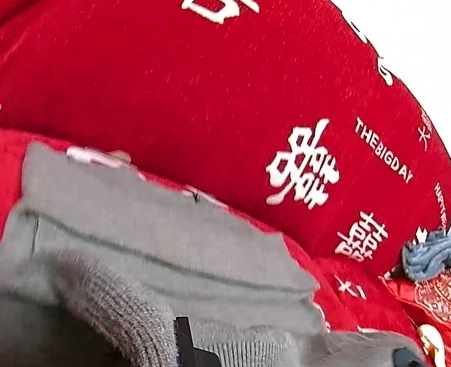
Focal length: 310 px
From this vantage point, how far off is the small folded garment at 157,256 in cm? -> 29.2
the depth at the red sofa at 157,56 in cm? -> 46.3
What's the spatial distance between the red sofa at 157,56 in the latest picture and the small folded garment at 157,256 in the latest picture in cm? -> 33.2
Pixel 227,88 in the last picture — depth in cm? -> 52.3
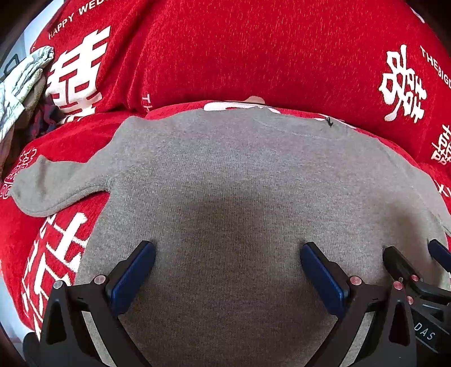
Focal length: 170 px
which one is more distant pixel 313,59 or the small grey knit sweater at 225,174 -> pixel 313,59
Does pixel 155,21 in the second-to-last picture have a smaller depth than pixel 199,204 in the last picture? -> No.
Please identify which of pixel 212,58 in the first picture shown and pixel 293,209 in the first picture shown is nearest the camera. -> pixel 212,58 in the first picture shown
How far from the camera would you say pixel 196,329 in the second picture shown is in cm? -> 7.5
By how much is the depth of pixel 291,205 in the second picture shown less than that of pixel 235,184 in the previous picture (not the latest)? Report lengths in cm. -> 46.7
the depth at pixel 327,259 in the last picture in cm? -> 8.1
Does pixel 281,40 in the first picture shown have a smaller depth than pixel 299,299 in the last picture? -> No.
